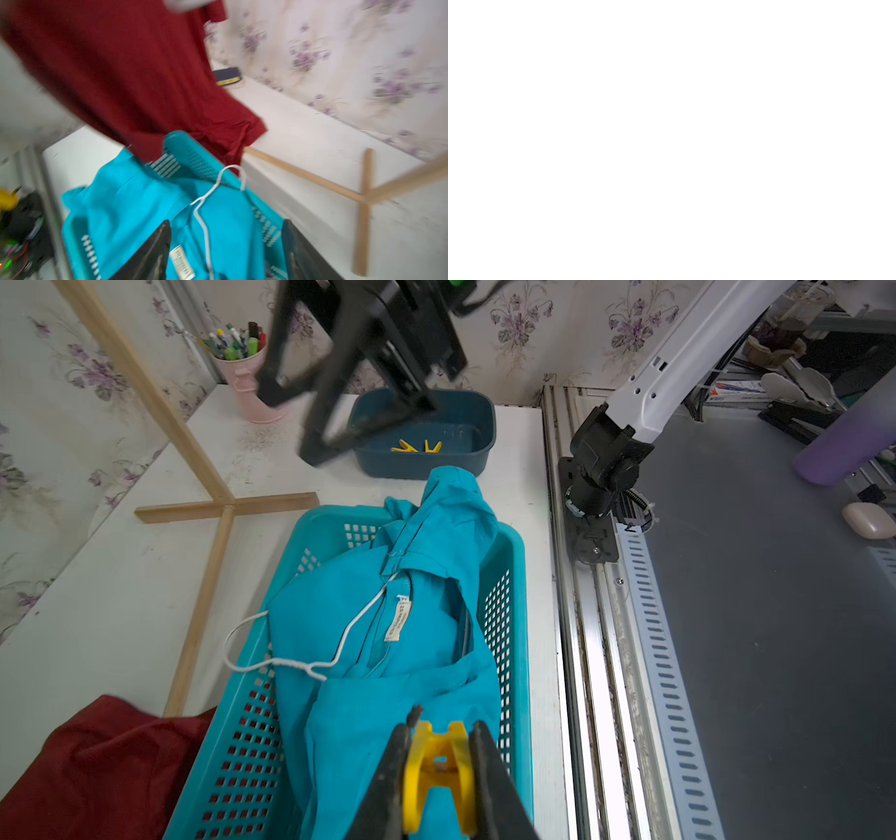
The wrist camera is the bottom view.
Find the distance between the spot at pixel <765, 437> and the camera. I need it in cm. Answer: Around 62.2 centimetres.
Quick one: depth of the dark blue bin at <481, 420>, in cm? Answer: About 59.3 centimetres from the camera.
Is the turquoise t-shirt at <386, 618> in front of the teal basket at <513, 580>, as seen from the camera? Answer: Yes.
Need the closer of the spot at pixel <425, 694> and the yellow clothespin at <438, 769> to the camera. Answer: the yellow clothespin at <438, 769>
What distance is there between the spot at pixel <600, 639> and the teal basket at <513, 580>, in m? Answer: Looks like 0.164 metres.
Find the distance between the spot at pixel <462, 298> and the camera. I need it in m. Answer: I'd say 0.175 metres.
